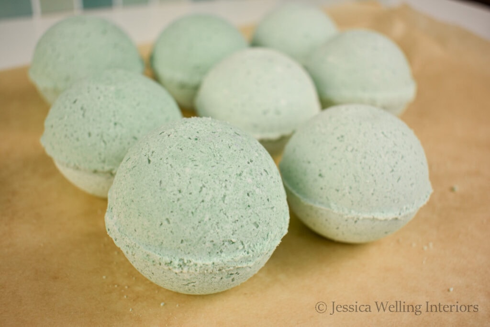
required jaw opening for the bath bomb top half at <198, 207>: 2.5 in
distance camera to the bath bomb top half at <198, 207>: 9.3 in
